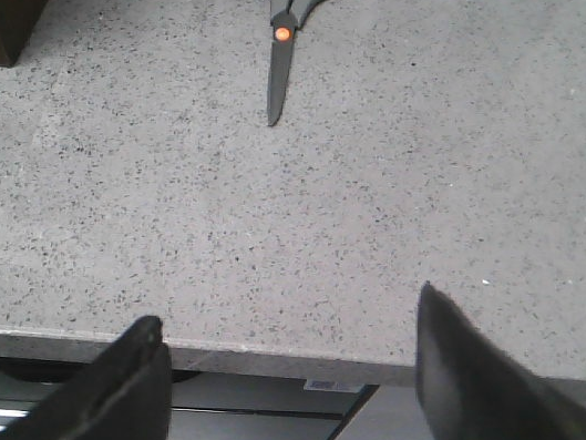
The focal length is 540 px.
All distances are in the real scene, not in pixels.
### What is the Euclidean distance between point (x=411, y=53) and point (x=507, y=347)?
Around 21.8 cm.

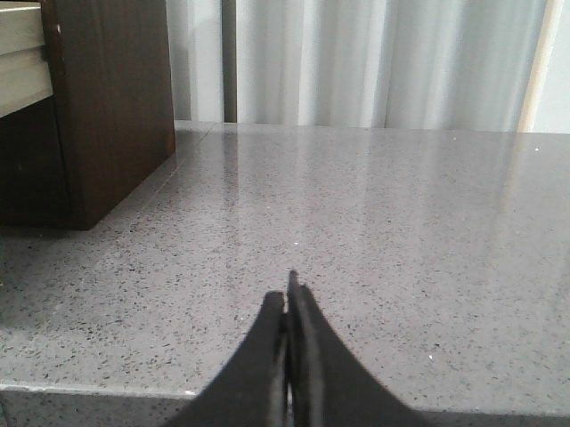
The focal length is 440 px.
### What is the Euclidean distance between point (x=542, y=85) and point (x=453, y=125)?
Around 15.0 cm.

